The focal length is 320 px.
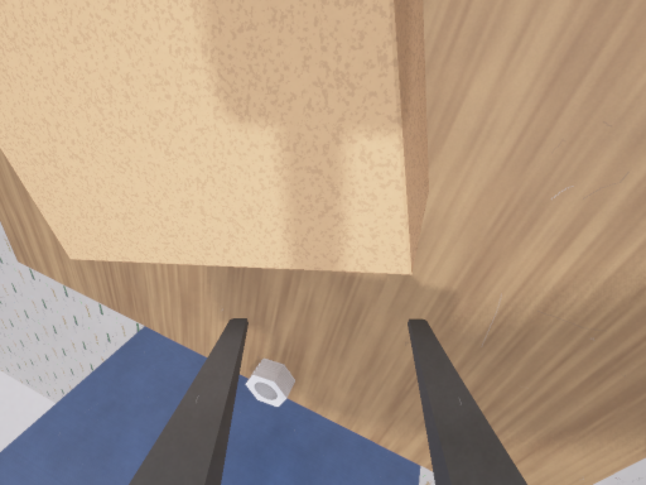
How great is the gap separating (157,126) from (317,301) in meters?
0.141

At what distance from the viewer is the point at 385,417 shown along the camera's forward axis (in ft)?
0.792

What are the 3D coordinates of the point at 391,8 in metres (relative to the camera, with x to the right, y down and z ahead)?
(0.013, -0.046, 0.062)

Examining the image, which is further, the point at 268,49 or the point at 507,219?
the point at 507,219

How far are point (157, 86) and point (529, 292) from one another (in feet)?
0.572

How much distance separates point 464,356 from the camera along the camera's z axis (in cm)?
18.7

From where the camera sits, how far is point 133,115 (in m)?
0.095

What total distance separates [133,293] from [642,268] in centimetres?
33.9

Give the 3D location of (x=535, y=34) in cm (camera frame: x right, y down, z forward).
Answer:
(7.3, -7.1, 10.8)

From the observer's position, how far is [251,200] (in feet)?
0.313

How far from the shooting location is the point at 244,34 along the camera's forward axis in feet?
0.240

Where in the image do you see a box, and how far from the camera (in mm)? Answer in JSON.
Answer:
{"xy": [221, 129], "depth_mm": 87}

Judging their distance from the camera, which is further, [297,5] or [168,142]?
[168,142]

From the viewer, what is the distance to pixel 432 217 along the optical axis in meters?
0.152

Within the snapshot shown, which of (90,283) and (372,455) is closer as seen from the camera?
(90,283)

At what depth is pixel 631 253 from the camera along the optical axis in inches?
5.14

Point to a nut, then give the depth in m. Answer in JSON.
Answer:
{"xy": [274, 378], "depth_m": 0.242}

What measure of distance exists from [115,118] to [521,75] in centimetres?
14.0

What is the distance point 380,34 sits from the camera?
0.064m
